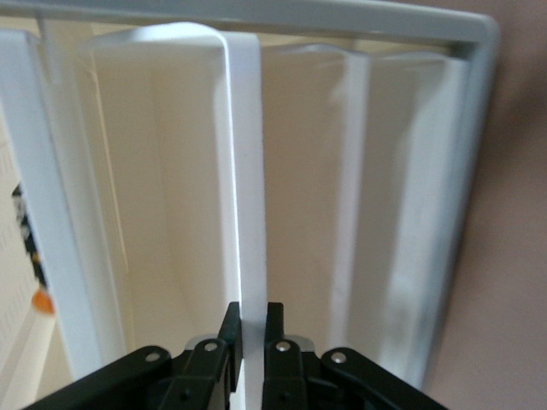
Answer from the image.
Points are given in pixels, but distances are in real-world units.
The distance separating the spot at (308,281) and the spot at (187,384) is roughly 14.2 cm.
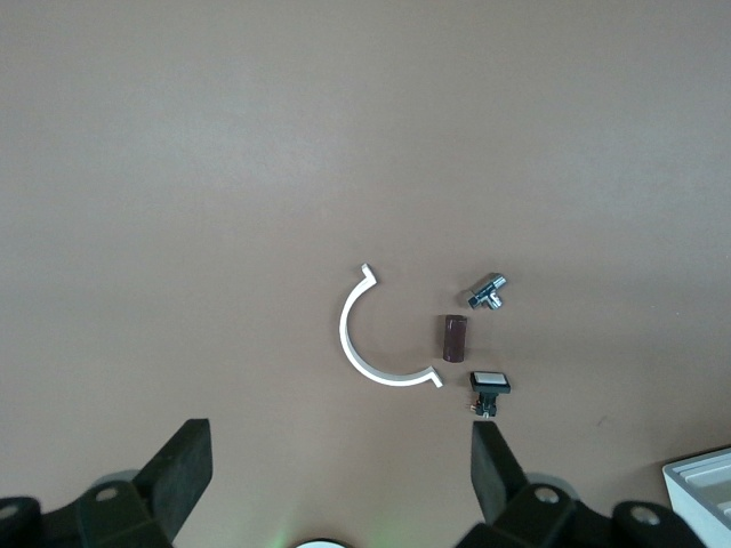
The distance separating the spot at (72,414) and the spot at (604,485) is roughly 81.4 cm.
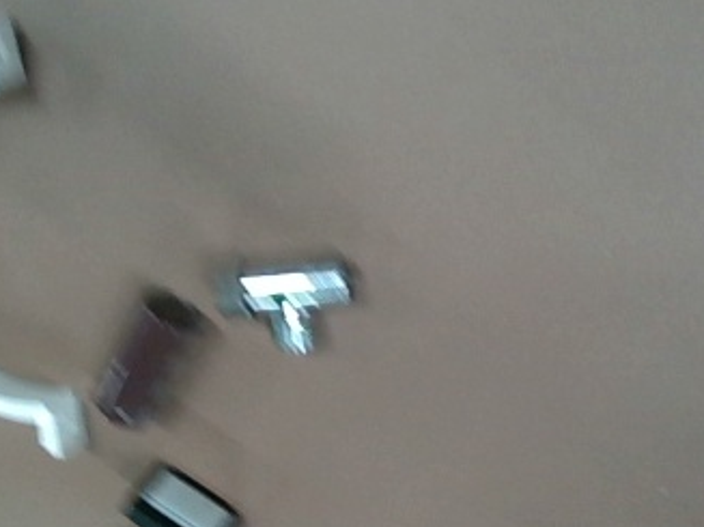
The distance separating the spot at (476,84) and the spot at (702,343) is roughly 14.2 cm.
